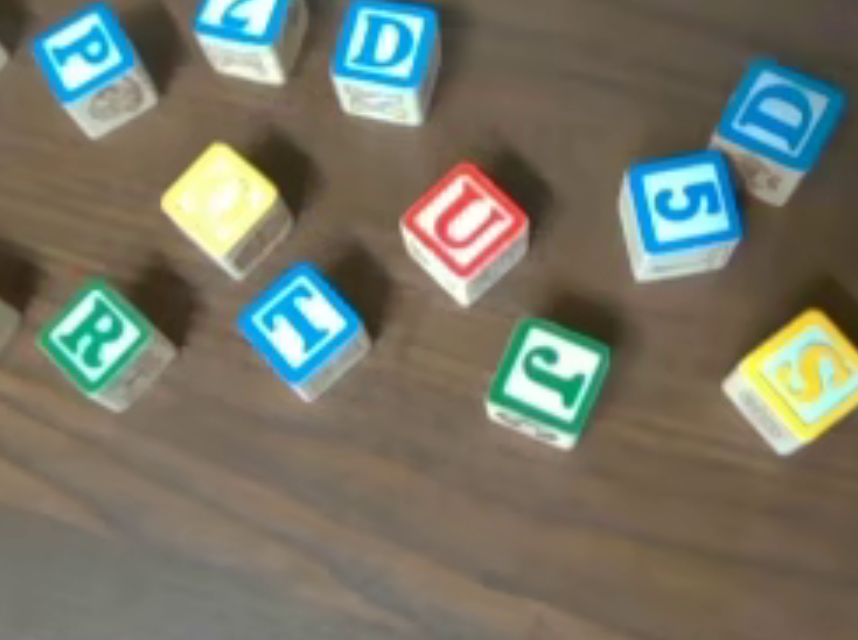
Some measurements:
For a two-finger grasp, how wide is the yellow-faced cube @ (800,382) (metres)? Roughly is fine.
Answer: The yellow-faced cube @ (800,382): about 0.04 metres.
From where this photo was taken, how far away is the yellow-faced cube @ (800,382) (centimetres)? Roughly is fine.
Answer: I'd estimate 33 centimetres.
